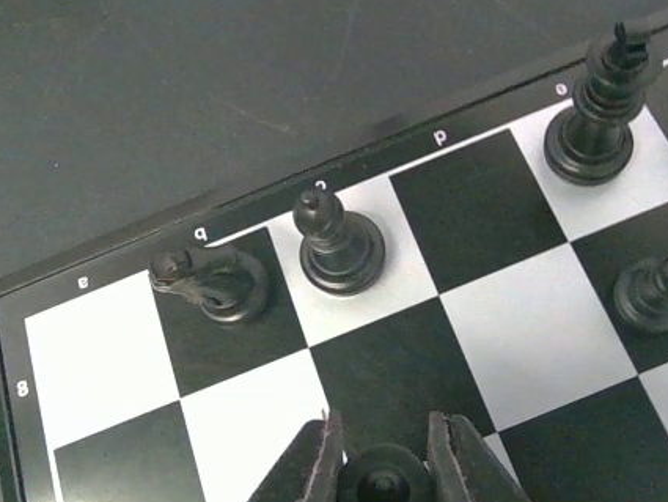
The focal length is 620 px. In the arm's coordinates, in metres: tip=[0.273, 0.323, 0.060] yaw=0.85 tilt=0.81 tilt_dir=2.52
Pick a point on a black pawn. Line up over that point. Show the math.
Black pawn: at (389, 496)
Going straight down, the gripper lands at: (385, 452)
Offset right in the picture ≈ 0.002 m
Offset up in the picture ≈ -0.006 m
Picture right, in the arm's axes = (cos(yaw), sin(yaw)) = (cos(0.85), sin(0.85)) = (0.660, 0.751)
Picture up, in the arm's axes = (-sin(yaw), cos(yaw)) = (-0.751, 0.660)
Move = offset right × picture right + offset up × picture up = 0.002 × (0.660, 0.751) + (-0.006) × (-0.751, 0.660) = (0.006, -0.002) m
New position = tip + move = (0.273, 0.323) + (0.006, -0.002) = (0.279, 0.321) m
Distance to move = √(0.006² + (-0.002)²) = 0.006 m
Lined up already (within 0.02 m)? 0.006 < 0.02, so yes
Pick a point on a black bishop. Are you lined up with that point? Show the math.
Black bishop: at (340, 244)
Going straight down, the gripper lands at: (385, 452)
Offset right in the picture ≈ -0.010 m
Offset up in the picture ≈ 0.039 m
Picture right, in the arm's axes = (cos(yaw), sin(yaw)) = (cos(0.85), sin(0.85)) = (0.660, 0.751)
Picture up, in the arm's axes = (-sin(yaw), cos(yaw)) = (-0.751, 0.660)
Move = offset right × picture right + offset up × picture up = -0.010 × (0.660, 0.751) + 0.039 × (-0.751, 0.660) = (-0.036, 0.018) m
New position = tip + move = (0.273, 0.323) + (-0.036, 0.018) = (0.237, 0.341) m
Distance to move = √((-0.036)² + 0.018²) = 0.040 m
Lined up (within 0.02 m)? 0.040 ≥ 0.02, so no
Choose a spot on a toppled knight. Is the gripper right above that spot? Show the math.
Toppled knight: at (209, 280)
Going straight down, the gripper lands at: (385, 452)
Offset right in the picture ≈ -0.037 m
Offset up in the picture ≈ 0.033 m
Picture right, in the arm's axes = (cos(yaw), sin(yaw)) = (cos(0.85), sin(0.85)) = (0.660, 0.751)
Picture up, in the arm's axes = (-sin(yaw), cos(yaw)) = (-0.751, 0.660)
Move = offset right × picture right + offset up × picture up = -0.037 × (0.660, 0.751) + 0.033 × (-0.751, 0.660) = (-0.049, -0.006) m
New position = tip + move = (0.273, 0.323) + (-0.049, -0.006) = (0.224, 0.317) m
Distance to move = √((-0.049)² + (-0.006)²) = 0.049 m
Lined up (within 0.02 m)? 0.049 ≥ 0.02, so no
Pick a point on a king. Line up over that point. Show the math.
King: at (598, 118)
Going straight down, the gripper lands at: (385, 452)
Offset right in the picture ≈ 0.041 m
Offset up in the picture ≈ 0.061 m
Picture right, in the arm's axes = (cos(yaw), sin(yaw)) = (cos(0.85), sin(0.85)) = (0.660, 0.751)
Picture up, in the arm's axes = (-sin(yaw), cos(yaw)) = (-0.751, 0.660)
Move = offset right × picture right + offset up × picture up = 0.041 × (0.660, 0.751) + 0.061 × (-0.751, 0.660) = (-0.019, 0.071) m
New position = tip + move = (0.273, 0.323) + (-0.019, 0.071) = (0.254, 0.394) m
Distance to move = √((-0.019)² + 0.071²) = 0.073 m
Lined up already (within 0.02 m)? 0.073 ≥ 0.02, so no
